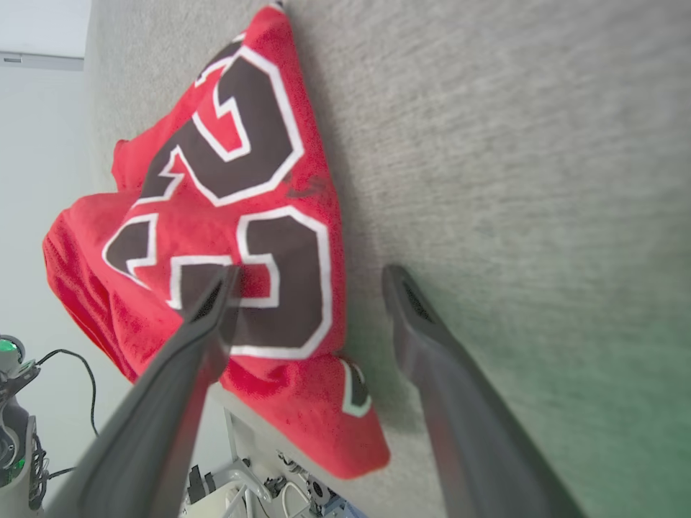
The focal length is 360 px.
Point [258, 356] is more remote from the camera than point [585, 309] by 3.3 cm.
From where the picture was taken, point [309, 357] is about 10.4 cm away.
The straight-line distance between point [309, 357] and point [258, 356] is 1.6 cm.
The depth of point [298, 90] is 10.1 cm.
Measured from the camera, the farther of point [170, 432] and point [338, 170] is point [338, 170].
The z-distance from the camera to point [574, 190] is 6.7 cm.
